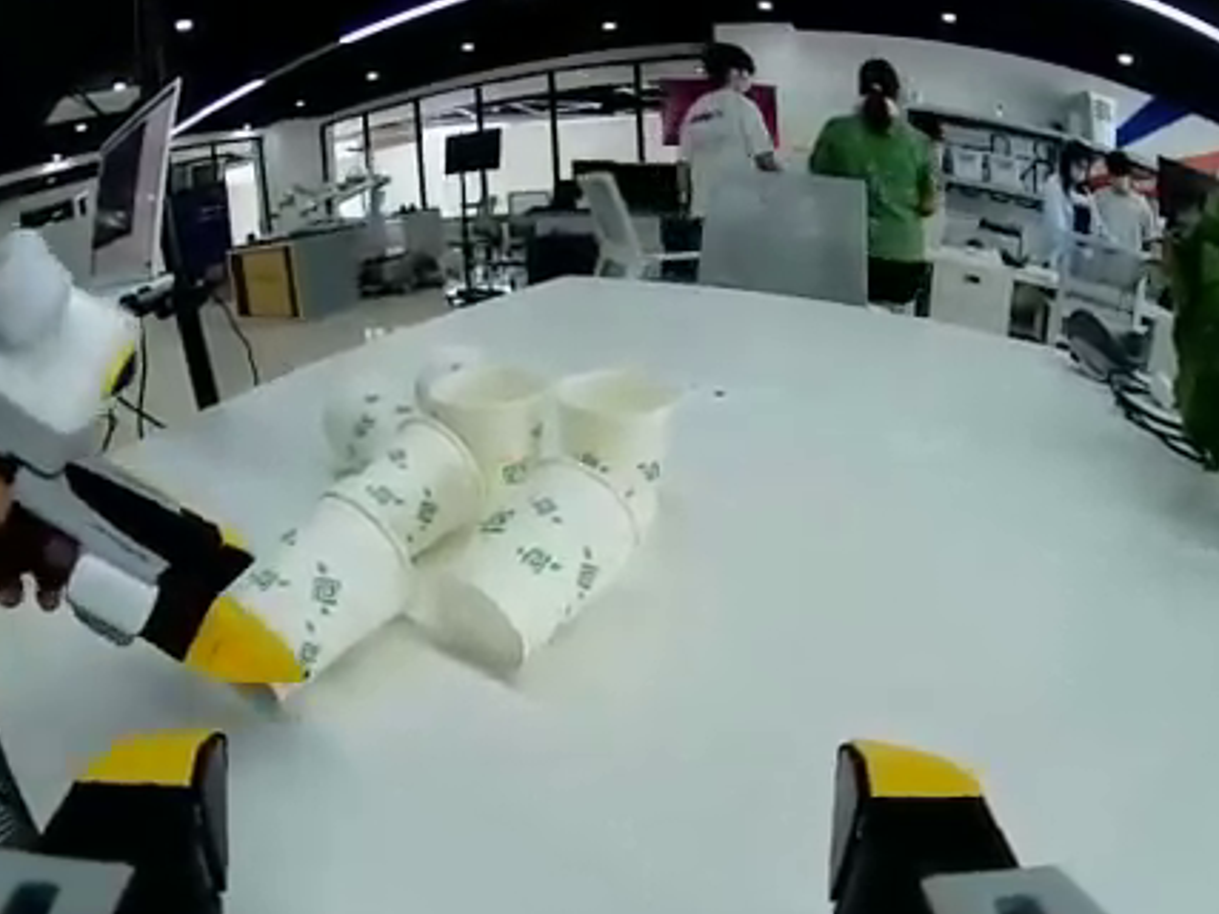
At its longest, the white paper cup near x=558, y=538 measures roughly 0.106 meters.
Edge to edge, the white paper cup near x=558, y=538 spans 0.058 meters.
As far as I can tell, the white paper cup near x=558, y=538 is 0.258 meters from the camera.
